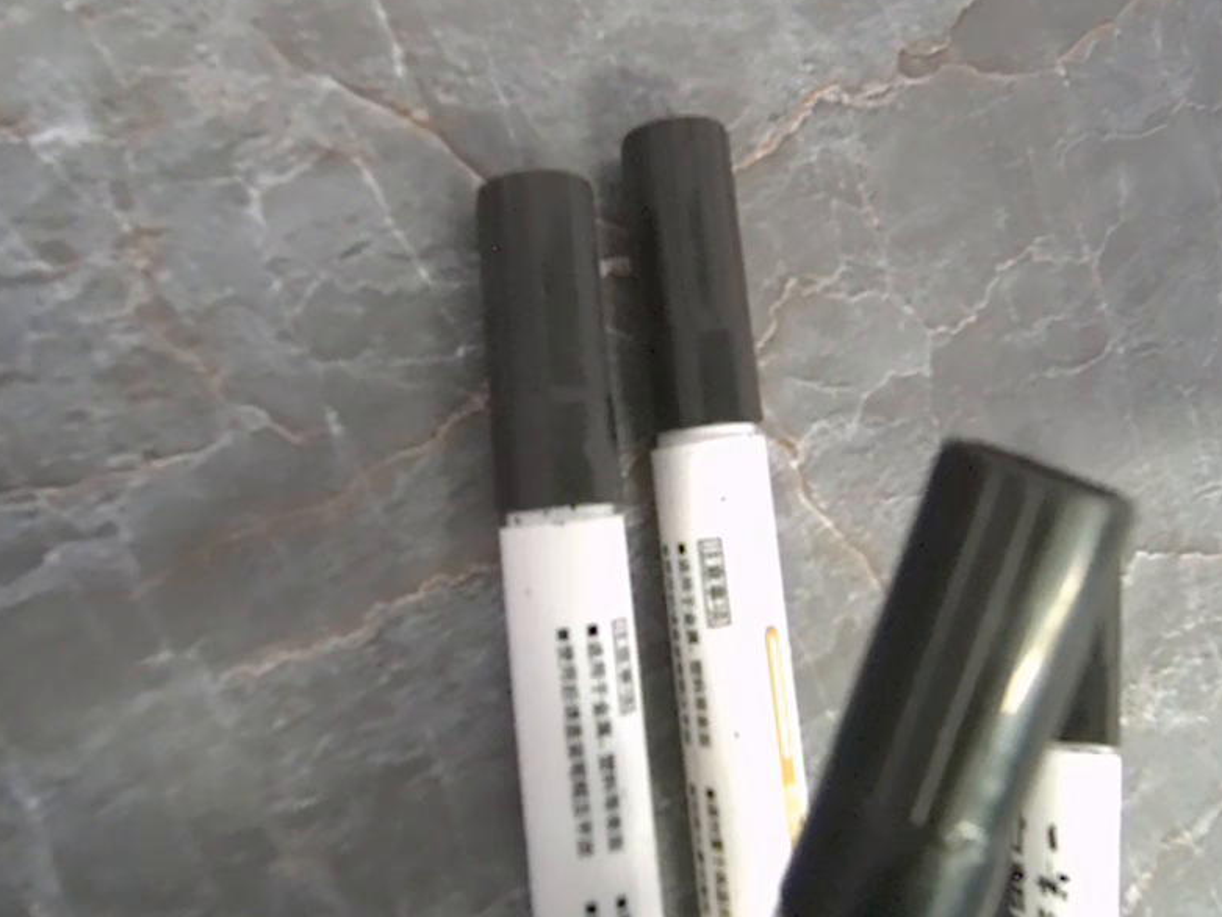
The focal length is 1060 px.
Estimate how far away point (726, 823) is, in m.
0.12
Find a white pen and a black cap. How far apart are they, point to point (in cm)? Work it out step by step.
White pen: at (565, 559), depth ≈ 10.9 cm
Black cap: at (1014, 546), depth ≈ 6.9 cm
Difference in the image plane ≈ 3.1 cm
Depth difference = 10.9 − 6.9 = 4.0 cm
Total distance = √(difference in the image plane² + depth difference²) = √(3.1² + 4.0²) = 5.1 cm
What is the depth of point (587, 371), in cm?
11.3
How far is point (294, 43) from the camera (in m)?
0.11
